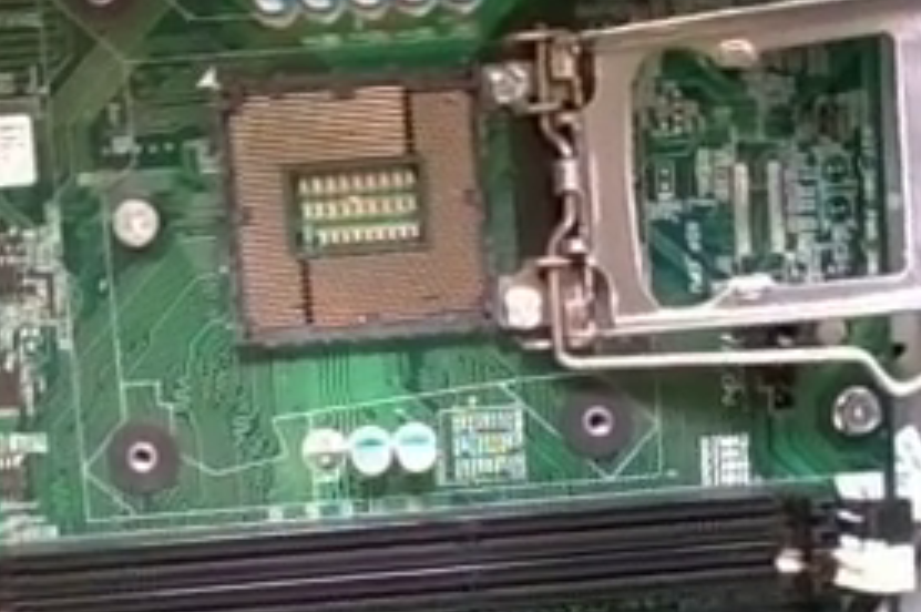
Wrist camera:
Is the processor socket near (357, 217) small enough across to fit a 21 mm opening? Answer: no
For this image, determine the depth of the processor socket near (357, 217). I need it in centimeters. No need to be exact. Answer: 21 cm
